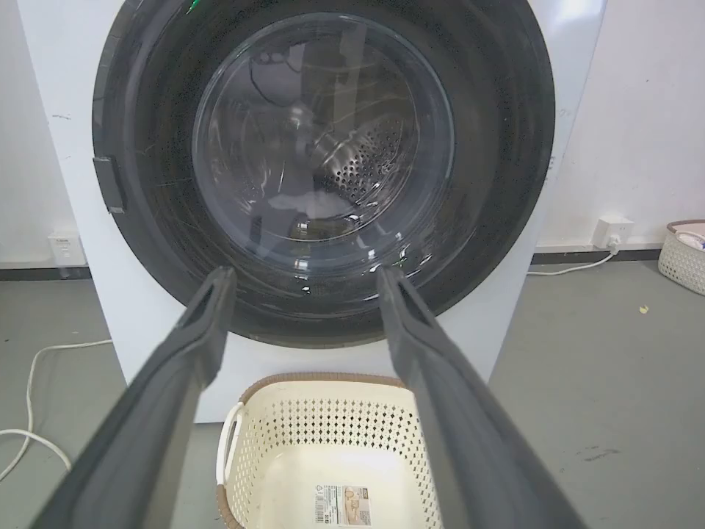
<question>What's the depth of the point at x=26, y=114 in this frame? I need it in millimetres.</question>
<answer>Somewhere near 787mm.</answer>
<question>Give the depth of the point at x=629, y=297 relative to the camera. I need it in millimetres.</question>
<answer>Looks like 1108mm.</answer>
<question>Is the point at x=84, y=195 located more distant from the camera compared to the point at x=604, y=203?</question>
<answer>no</answer>
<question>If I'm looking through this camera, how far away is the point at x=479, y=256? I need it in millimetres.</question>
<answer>It's roughly 470mm from the lens.</answer>
